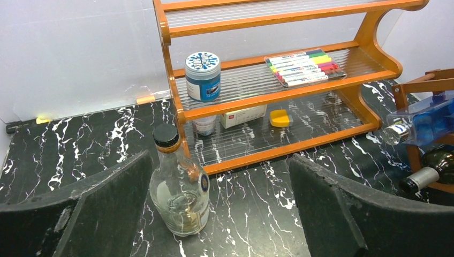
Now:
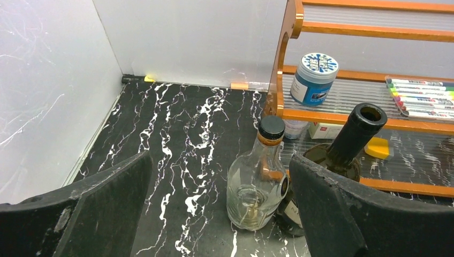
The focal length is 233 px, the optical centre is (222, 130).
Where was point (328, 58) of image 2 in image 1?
[209, 54]
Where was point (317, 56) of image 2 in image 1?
[199, 55]
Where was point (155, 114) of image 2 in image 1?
[61, 156]
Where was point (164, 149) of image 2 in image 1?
hidden
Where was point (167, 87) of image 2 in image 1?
[67, 122]
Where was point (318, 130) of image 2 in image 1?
[227, 120]
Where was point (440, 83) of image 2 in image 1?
[304, 53]
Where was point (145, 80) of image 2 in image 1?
[38, 122]
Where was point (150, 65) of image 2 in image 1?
[38, 105]
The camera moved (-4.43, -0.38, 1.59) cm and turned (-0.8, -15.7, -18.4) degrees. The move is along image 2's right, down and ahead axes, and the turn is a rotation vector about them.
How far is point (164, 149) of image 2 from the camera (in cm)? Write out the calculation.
Same point in image 1: hidden, so can't triangulate
Depth by eye ≈ 53.2 cm
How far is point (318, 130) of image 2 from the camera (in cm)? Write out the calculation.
Same point in image 1: (227, 120)
Lens distortion: small
Corrected for the turn = (227, 120) rotated by (0.8, 15.7, 18.4) degrees = (295, 129)
Shift in x = 295 - 318 = -23 px
Pixels from centre = 295 - 222 = 73 px
Depth = (focal length · move right - pixels from centre · move ahead) / shift = (233 · (-4.43) - 73 · 1.59) / (-23) = (-1032.19 - 116.07) / (-23) = -1148.26 / (-23) = 49.9 cm
